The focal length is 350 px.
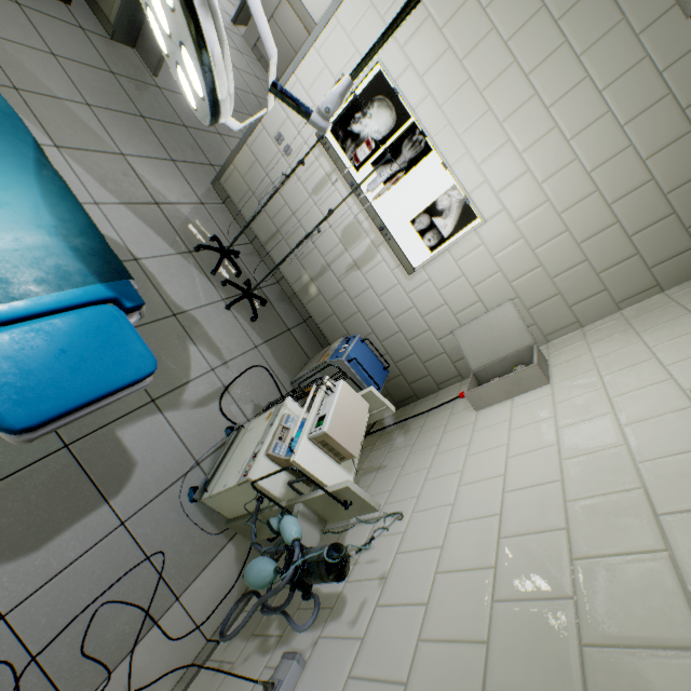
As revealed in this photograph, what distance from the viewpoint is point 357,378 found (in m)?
2.71

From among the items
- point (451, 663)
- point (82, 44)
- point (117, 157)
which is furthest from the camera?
point (82, 44)

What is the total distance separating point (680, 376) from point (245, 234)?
140 inches

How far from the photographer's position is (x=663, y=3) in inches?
74.4

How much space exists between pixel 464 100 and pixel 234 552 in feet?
11.1

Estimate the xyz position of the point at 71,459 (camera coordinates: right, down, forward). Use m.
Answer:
(-1.42, 0.59, 1.79)

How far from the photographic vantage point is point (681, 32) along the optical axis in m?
1.89

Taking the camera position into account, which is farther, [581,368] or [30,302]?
[581,368]

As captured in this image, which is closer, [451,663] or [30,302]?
[451,663]

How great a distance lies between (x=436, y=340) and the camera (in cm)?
313

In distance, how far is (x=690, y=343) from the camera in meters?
1.65

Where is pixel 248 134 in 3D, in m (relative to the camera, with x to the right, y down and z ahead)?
(-0.91, -1.98, 3.25)

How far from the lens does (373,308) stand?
3.30 m

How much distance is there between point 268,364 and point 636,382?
8.21 ft

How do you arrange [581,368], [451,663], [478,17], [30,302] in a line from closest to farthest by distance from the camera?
[451,663] → [30,302] → [581,368] → [478,17]

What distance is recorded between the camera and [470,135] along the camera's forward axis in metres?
2.49

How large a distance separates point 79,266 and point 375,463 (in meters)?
2.20

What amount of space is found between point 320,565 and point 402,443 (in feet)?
4.84

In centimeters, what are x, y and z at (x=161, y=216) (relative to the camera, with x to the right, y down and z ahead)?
(-158, -111, 296)

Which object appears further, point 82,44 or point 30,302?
point 82,44

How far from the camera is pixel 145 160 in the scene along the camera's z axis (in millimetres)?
3127

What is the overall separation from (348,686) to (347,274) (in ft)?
9.23

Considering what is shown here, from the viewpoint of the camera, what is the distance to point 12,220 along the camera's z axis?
4.21 feet
